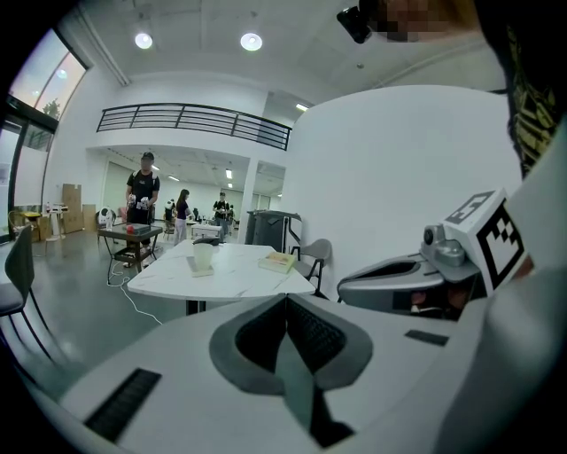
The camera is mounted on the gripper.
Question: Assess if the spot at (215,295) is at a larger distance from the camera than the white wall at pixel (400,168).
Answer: No

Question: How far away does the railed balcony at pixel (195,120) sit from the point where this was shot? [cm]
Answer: I'd estimate 254cm.

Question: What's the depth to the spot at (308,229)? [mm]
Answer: Looks like 2099mm.

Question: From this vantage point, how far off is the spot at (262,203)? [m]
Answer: Looks like 6.01m.

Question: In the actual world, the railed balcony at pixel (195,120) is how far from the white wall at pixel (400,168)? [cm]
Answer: Straight line: 437cm.

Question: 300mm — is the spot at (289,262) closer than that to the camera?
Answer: No

